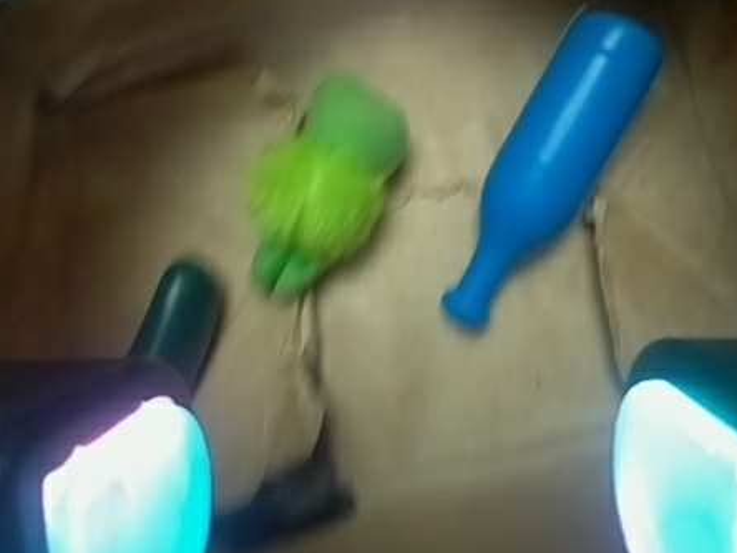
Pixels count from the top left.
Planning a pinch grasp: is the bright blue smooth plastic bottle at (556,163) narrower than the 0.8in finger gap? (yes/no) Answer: No.
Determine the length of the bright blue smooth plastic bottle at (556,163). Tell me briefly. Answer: Probably 4.5in.
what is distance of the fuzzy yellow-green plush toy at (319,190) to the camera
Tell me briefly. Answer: 6.8in from the camera.
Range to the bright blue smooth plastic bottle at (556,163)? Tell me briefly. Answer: 6.9in or so.
